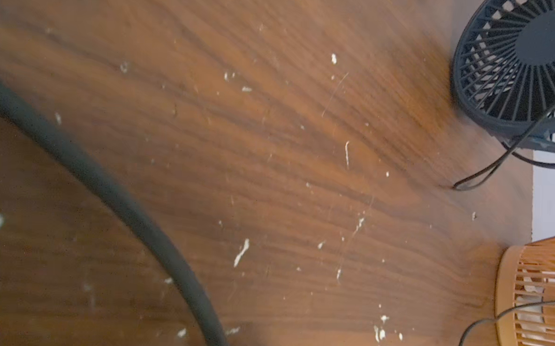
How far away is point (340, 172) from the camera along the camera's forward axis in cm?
18.9

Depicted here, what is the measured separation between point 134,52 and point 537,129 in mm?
276

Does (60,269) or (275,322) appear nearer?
(60,269)

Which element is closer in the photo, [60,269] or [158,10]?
[60,269]

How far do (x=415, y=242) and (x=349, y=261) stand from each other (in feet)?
0.277

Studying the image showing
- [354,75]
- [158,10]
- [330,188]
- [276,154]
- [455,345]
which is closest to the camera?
[158,10]

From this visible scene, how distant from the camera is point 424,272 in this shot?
0.246m

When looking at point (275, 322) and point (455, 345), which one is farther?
point (455, 345)

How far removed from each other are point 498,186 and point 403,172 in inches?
9.05

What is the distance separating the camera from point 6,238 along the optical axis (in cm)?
8.6

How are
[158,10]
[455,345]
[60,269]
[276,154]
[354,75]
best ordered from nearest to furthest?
[60,269]
[158,10]
[276,154]
[354,75]
[455,345]

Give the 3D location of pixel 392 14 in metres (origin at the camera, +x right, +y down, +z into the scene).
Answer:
(0.084, -0.106, 0.250)

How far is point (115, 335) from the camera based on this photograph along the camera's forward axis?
3.90 inches

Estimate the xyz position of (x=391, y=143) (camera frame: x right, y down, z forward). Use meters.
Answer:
(0.081, -0.018, 0.231)

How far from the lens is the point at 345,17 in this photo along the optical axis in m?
0.209

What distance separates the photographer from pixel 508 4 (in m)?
0.291

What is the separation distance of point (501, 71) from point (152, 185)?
0.285 m

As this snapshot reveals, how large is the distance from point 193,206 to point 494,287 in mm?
374

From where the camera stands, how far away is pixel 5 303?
0.083 metres

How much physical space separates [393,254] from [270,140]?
0.125 m

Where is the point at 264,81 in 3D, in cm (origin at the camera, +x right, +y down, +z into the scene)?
(-0.6, -3.9, 15.7)

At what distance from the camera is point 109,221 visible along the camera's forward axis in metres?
0.103

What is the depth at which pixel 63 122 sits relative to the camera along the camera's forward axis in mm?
99
